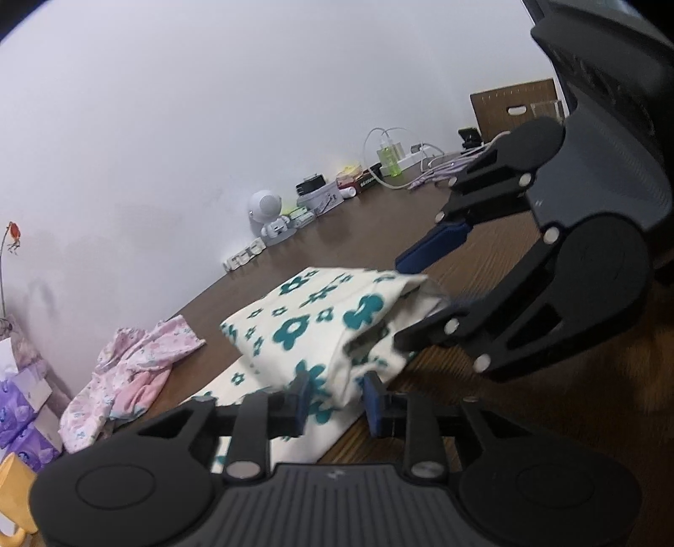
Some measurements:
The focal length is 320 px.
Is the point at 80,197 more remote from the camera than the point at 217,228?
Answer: No.
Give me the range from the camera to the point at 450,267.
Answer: Around 0.294 m.
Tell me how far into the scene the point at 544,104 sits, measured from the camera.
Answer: Around 0.513 m.
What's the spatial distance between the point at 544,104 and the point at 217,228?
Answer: Around 0.864 m.
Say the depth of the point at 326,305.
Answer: Around 0.210 m.
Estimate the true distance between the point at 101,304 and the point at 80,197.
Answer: Around 0.242 m.
